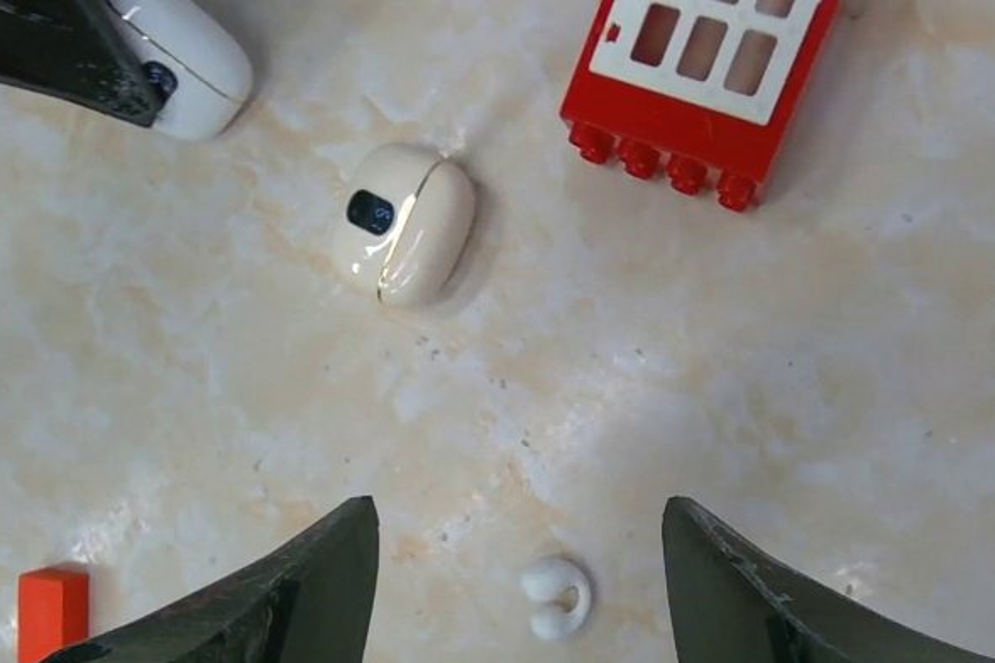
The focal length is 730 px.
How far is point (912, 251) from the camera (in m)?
0.222
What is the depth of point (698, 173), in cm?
22.1
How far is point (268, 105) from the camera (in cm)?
28.1
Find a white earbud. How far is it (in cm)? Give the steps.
Pixel: (552, 579)
Edges: (549, 557), (568, 634)
Size in the image = sqrt((568 - 549)^2 + (634 - 557)^2) = 79 px
True size: about 2.7 cm
Depth = focal length * true size / size in the image = 730 * 2.7 / 79 = 24.9 cm
